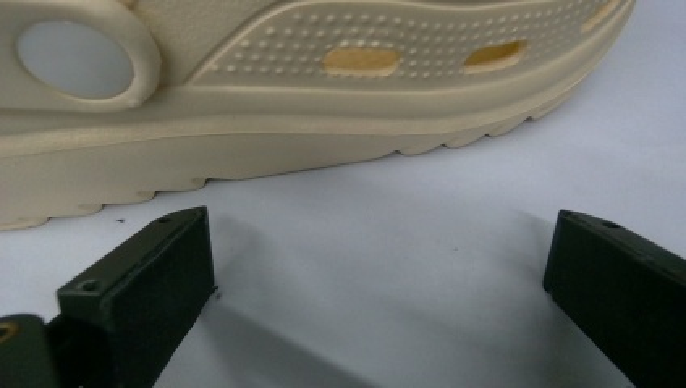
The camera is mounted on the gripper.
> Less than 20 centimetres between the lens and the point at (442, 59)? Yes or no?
Yes
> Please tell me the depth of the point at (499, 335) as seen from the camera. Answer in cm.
9.2 centimetres from the camera.
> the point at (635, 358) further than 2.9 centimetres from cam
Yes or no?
Yes
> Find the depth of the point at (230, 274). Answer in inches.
Around 3.9 inches.
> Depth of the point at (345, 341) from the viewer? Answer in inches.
Somewhere near 3.6 inches.
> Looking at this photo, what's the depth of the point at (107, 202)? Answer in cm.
I'd estimate 9.8 centimetres.
